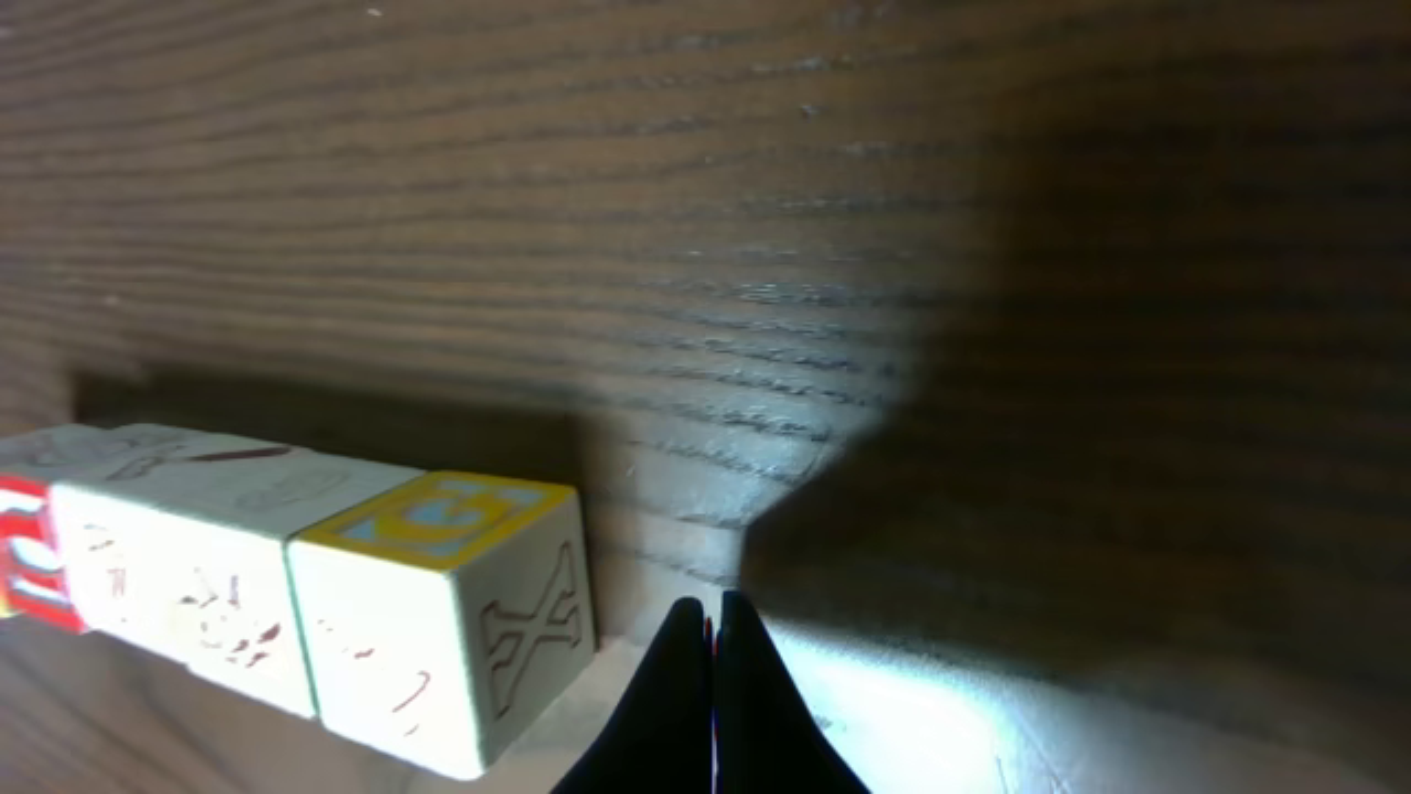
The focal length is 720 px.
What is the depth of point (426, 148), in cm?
10.8
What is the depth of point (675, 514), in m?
0.106
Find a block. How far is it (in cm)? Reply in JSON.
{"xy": [444, 572], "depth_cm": 8.8}
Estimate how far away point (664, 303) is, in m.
0.098
